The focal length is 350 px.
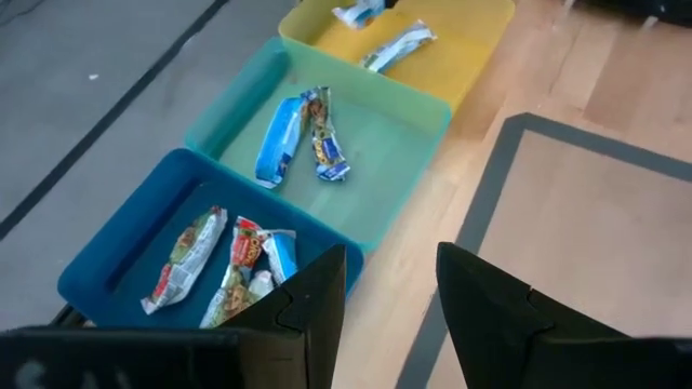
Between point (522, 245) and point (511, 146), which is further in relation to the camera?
point (511, 146)

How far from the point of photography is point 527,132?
17.02 inches

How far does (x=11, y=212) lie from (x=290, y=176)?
5.627ft

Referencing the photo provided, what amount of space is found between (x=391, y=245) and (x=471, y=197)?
4.32 inches

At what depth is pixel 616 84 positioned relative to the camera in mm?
449

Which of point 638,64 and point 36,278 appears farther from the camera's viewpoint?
point 36,278

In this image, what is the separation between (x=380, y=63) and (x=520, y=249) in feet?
0.945

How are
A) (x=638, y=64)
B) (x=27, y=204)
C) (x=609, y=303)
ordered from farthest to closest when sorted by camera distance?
(x=27, y=204) → (x=638, y=64) → (x=609, y=303)

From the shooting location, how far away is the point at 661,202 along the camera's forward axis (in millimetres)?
381

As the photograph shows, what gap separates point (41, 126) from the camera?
1.662 metres

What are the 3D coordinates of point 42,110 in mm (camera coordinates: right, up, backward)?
(-1509, 432, -1705)

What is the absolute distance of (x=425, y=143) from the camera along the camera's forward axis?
43.8 cm

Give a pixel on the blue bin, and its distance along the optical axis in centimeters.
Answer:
(119, 254), 38.5 centimeters

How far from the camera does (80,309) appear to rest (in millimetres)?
323

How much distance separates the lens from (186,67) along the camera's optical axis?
173.6 centimetres

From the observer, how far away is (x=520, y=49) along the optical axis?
48.8cm

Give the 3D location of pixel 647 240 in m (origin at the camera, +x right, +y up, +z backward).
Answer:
(0.315, -0.044, -0.366)

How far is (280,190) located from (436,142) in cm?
20.0
